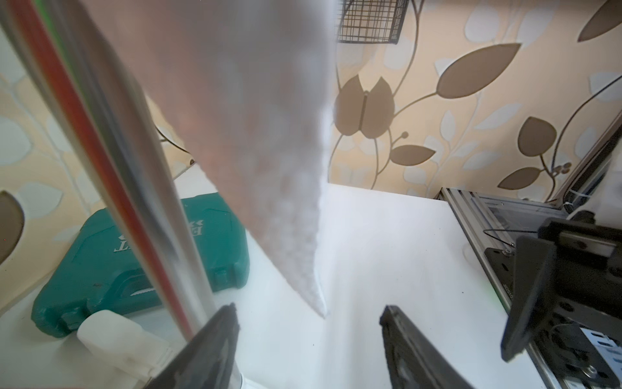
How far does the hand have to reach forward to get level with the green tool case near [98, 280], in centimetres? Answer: I'd say 13.9 cm.
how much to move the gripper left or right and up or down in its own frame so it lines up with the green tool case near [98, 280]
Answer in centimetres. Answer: Go 27.3 cm left and 13.0 cm down.
